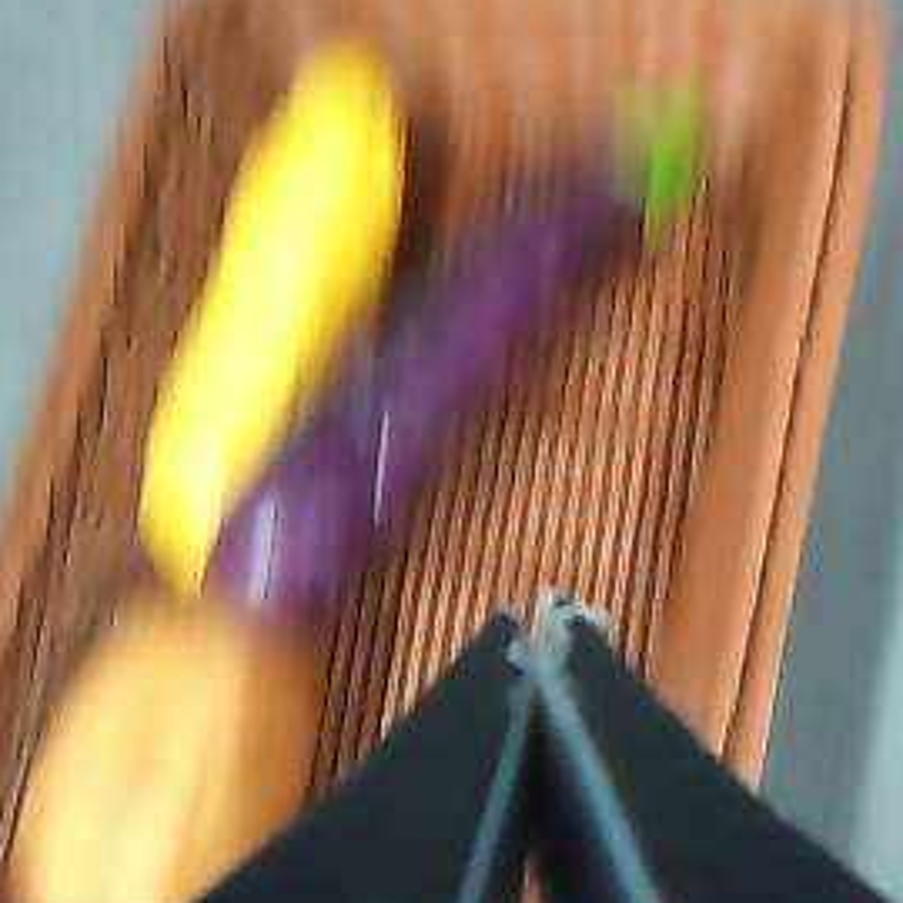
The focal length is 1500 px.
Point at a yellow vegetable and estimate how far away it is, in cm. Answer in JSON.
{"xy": [272, 306], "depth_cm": 36.7}
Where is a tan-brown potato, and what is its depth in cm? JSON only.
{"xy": [162, 767], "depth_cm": 32.4}
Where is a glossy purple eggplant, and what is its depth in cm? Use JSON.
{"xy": [413, 399], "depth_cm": 33.7}
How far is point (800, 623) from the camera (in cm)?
37.7
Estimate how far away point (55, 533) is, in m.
0.358
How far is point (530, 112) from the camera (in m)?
0.402
